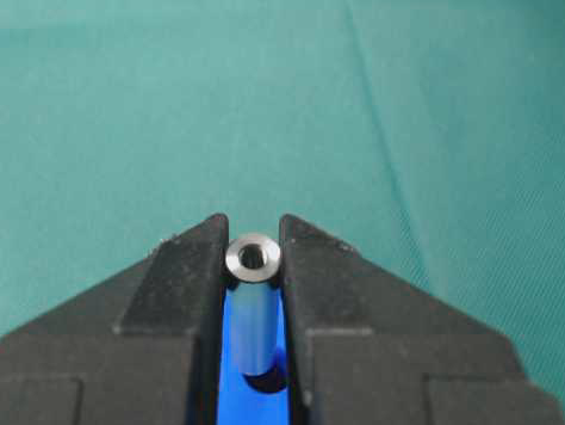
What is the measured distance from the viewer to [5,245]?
266mm

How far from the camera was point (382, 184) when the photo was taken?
0.945 ft

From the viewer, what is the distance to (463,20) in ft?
1.090

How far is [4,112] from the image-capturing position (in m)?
0.295

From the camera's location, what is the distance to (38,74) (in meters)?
0.306

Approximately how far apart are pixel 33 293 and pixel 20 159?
56 millimetres

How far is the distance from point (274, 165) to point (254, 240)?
0.499ft

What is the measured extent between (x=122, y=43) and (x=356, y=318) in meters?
0.242

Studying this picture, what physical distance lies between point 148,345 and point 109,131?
0.697ft

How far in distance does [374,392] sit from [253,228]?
193 millimetres

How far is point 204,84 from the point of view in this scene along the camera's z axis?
308mm

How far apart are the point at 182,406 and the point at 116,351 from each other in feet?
0.036

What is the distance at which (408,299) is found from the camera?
0.109m

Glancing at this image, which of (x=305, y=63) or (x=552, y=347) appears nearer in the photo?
(x=552, y=347)

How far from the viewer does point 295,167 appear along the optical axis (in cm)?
29.0

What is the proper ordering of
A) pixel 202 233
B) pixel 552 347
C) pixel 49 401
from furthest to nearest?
pixel 552 347 > pixel 202 233 > pixel 49 401

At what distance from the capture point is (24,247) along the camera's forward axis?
0.874 feet

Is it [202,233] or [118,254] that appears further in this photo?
[118,254]

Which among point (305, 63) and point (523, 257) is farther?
point (305, 63)

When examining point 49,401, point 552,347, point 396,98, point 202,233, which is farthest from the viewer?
point 396,98

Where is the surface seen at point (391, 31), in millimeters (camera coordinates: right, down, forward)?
(46, -76, 327)

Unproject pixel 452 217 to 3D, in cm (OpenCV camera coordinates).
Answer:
(6.1, 0.2, 28.2)

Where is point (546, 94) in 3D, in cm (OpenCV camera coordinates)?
(10.5, -4.7, 31.4)
